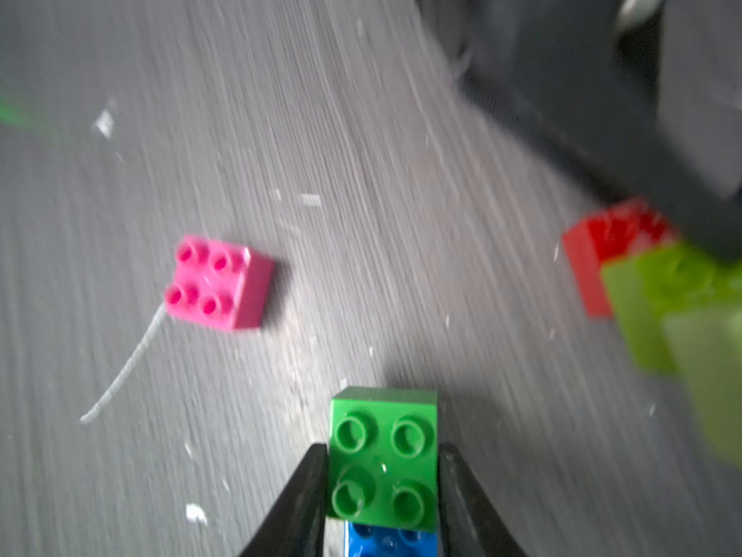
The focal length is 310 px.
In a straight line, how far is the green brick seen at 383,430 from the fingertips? 1.4 centimeters
